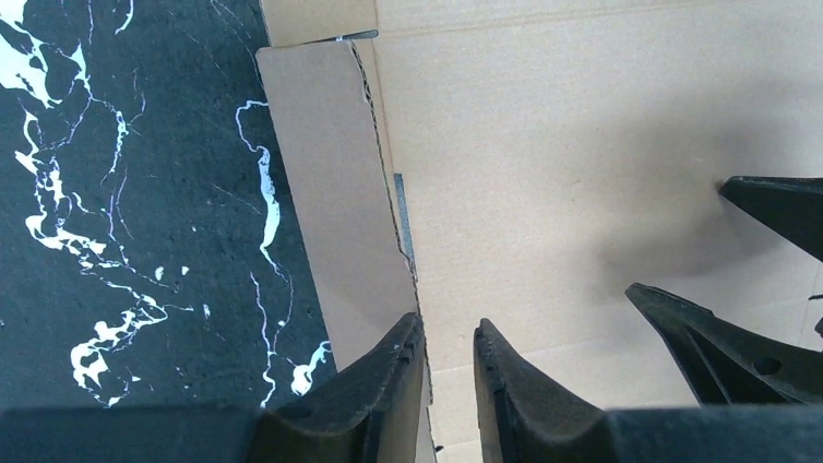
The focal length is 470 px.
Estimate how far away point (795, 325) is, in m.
0.32
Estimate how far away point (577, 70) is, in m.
0.22
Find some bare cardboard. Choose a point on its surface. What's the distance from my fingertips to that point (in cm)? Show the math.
Where the fingertips would meet: pixel (446, 323), depth ≈ 14.9 cm
Bare cardboard: pixel (317, 86), depth ≈ 20.6 cm
Forward = object depth - fingertip depth = 20.6 - 14.9 = 5.7 cm
Right of the fingertips ≈ -5.8 cm
Down from the fingertips ≈ -9.6 cm
Distance = √(forward² + right² + down²) = √(5.7² + (-5.8)² + (-9.6)²) = 12.6 cm
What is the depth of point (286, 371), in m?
0.26
